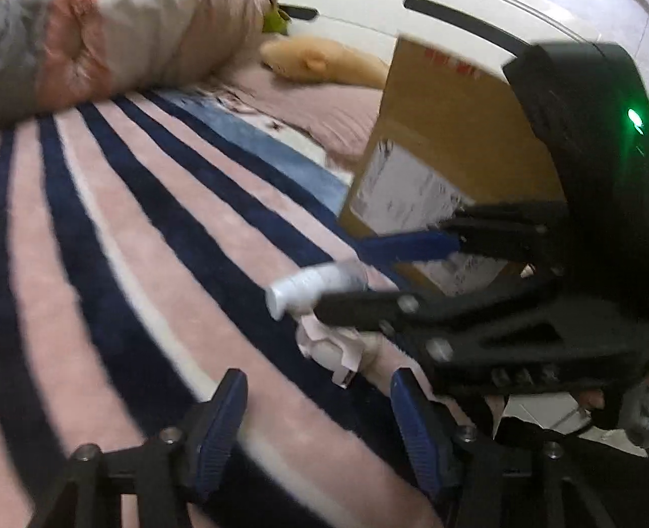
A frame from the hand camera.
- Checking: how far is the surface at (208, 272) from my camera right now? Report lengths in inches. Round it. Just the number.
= 7
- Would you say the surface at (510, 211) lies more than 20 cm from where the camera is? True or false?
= False
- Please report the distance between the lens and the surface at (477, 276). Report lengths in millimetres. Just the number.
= 209
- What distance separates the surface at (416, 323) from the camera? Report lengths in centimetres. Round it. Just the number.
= 11
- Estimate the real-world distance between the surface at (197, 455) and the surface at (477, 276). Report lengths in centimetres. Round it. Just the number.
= 21
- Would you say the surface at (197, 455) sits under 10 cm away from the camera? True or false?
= True
